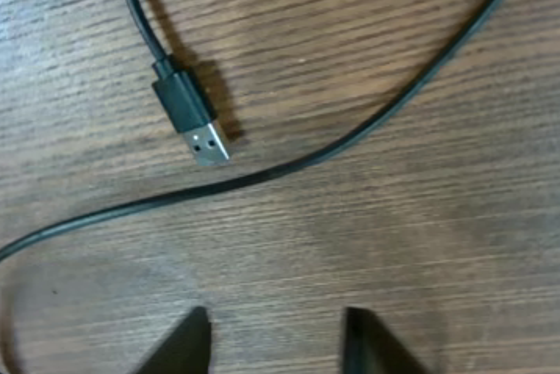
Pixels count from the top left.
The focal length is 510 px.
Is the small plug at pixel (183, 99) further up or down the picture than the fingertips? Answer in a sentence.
The small plug at pixel (183, 99) is further up in the picture.
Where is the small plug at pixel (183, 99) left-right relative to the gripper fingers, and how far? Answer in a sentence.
Centering the tool tip on the small plug at pixel (183, 99) calls for a sideways translation of 2.9 cm to the left.
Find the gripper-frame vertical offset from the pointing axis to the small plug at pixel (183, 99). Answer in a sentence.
The gripper's vertical error to the small plug at pixel (183, 99), expressed in its own frame, is 2.3 cm up.
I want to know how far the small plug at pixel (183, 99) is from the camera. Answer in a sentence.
From the lens, the small plug at pixel (183, 99) is about 14.5 cm away.
